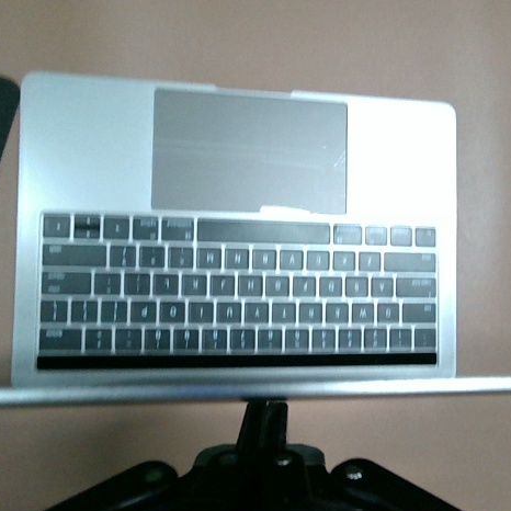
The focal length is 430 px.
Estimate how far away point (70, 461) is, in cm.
27.8
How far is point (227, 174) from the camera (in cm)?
29.4
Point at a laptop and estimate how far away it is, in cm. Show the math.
Location: (252, 241)
Edges: (17, 228), (455, 247)
Size in pixels = √((455 − 17)² + (247 − 228)²) = 438 px
True size ≈ 30.3 cm
Depth = focal length × true size / size in pixels = 430 × 30.3 / 438 = 29.7 cm
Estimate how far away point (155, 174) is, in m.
0.287
